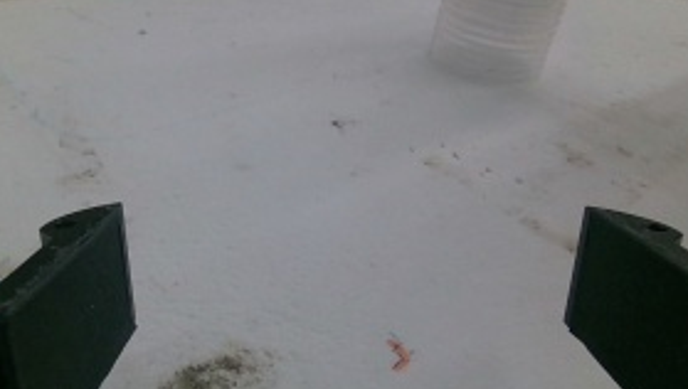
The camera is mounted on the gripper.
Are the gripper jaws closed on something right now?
No, they're open and empty.
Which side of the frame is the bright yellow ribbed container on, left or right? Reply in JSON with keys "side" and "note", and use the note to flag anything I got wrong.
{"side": "right", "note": "The ribbed container is whitish and translucent, not bright yellow."}
Where along the depth axis is the spot at pixel (272, 116), counting from the camera, in millimetres? Use a full sentence.
From the viewpoint of this photo, the spot at pixel (272, 116) is 267 mm away.
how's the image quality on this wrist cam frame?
It's dim, soft and hazy with low contrast.
Say which is nearer to the lens: point (568, 35) or point (348, 387). Use a full sentence.
Between point (348, 387) and point (568, 35), the nearer to the camera turns out to be point (348, 387).
